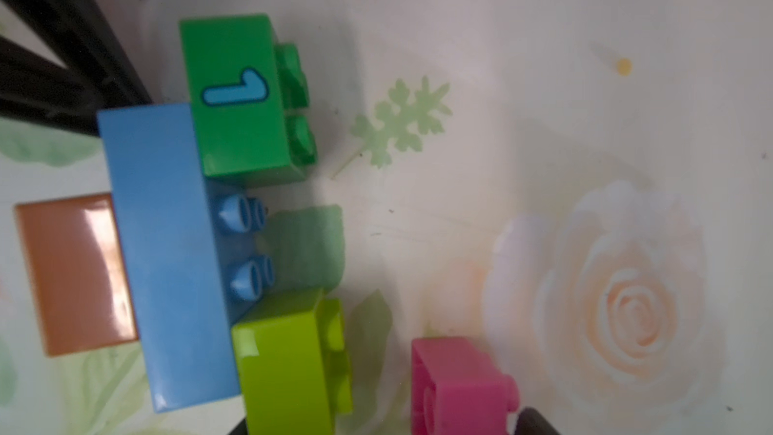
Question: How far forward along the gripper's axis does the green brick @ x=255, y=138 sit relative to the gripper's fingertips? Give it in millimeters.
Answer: 15 mm

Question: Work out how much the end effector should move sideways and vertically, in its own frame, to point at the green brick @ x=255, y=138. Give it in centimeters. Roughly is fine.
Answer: 3 cm left and 7 cm up

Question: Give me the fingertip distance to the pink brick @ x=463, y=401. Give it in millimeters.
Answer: 24 mm

